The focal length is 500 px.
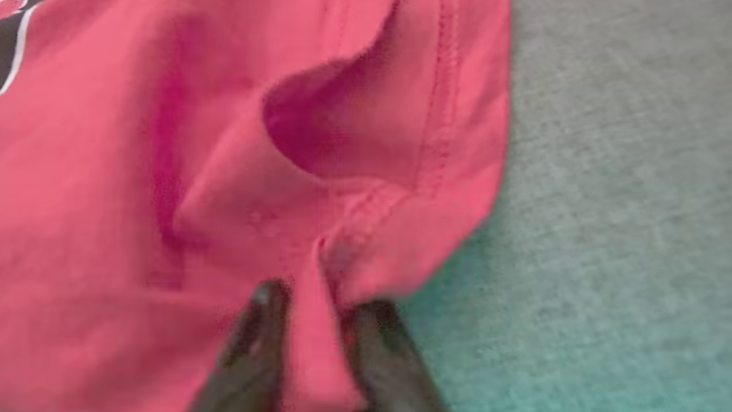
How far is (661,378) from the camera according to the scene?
3.10 inches

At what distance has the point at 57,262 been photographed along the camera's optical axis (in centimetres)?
9.4

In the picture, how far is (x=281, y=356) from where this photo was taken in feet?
0.263

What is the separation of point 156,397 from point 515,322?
67mm

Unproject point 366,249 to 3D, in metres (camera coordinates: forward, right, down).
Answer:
(0.094, 0.000, 0.008)

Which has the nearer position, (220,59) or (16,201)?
(16,201)

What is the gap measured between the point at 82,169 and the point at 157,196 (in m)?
0.017

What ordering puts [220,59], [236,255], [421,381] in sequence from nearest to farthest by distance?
[421,381] < [236,255] < [220,59]

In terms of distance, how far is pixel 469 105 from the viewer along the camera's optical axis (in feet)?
0.371

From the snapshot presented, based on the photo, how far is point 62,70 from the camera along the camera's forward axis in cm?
13.2

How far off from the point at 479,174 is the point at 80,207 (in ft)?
0.266

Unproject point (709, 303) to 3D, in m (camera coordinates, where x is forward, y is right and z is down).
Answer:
(0.084, 0.055, 0.016)

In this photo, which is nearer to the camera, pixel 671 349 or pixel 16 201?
pixel 671 349

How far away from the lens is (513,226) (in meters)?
0.097

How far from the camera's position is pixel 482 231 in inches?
3.85

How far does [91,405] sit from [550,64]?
120 mm

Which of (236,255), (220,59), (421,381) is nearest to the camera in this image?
(421,381)

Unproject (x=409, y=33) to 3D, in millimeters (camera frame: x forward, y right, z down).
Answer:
(126, 10, -41)

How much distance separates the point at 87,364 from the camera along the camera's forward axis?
3.48 inches

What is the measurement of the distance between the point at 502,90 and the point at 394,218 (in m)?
0.040

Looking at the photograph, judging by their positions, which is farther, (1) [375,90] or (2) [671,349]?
(1) [375,90]

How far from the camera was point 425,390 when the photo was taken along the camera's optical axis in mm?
70
